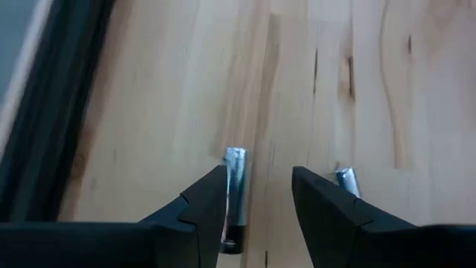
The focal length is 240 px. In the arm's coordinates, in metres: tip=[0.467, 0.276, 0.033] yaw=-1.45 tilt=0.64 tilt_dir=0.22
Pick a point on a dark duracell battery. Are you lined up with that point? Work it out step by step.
Dark duracell battery: pixel (235, 159)
Where the gripper would land if it went straight down: (262, 182)
Offset right in the image ≈ -0.014 m
Offset up in the image ≈ 0.012 m
Image right, in the arm's axes = (cos(yaw), sin(yaw)) = (cos(-1.45), sin(-1.45)) = (0.121, -0.993)
Image up, in the arm's axes = (-sin(yaw), cos(yaw)) = (0.993, 0.121)
Move = offset right · image right + offset up · image up = -0.014 · (0.121, -0.993) + 0.012 · (0.993, 0.121) = (0.010, 0.015) m
Goal = tip + move = (0.467, 0.276) + (0.010, 0.015) = (0.477, 0.291) m
Length of the move = √(0.010² + 0.015²) = 0.018 m
Lined up (within 0.02 m)? 0.018 < 0.02, so yes
